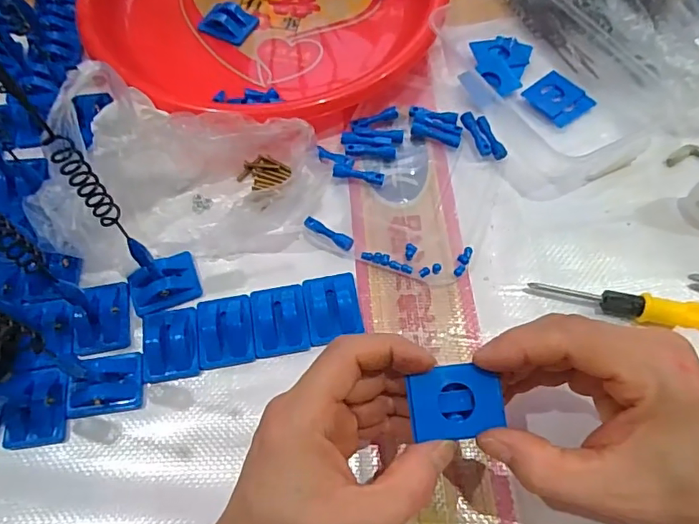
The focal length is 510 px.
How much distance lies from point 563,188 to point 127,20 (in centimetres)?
37.7

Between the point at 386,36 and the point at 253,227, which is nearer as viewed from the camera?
the point at 253,227

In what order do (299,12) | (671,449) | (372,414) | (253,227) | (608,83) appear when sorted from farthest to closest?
(299,12), (608,83), (253,227), (372,414), (671,449)

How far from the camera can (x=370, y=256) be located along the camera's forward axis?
1.094 ft

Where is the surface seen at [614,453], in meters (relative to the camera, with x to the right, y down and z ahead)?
(0.111, 0.080, 0.216)

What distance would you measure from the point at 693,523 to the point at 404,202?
23.4cm

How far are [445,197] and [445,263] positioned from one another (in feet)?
0.181

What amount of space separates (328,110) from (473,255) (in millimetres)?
161

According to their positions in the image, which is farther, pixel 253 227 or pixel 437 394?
pixel 253 227

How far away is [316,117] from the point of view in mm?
394

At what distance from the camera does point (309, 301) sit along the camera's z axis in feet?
1.046

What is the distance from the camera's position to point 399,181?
36.9 cm

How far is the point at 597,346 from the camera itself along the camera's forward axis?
21.2 cm

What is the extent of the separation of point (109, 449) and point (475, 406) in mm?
206

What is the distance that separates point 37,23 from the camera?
40.8 cm

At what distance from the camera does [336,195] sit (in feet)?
1.198

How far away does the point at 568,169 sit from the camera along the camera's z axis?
1.220 feet

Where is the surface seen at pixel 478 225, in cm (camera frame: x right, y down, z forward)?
(8.9, -2.5, 35.4)

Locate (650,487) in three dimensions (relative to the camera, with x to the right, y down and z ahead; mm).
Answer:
(123, 93, 212)

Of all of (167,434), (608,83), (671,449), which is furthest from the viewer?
(608,83)

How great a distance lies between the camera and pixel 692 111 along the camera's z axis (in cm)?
39.5

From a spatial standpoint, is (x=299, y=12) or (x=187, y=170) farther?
(x=299, y=12)

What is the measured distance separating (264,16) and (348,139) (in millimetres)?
159
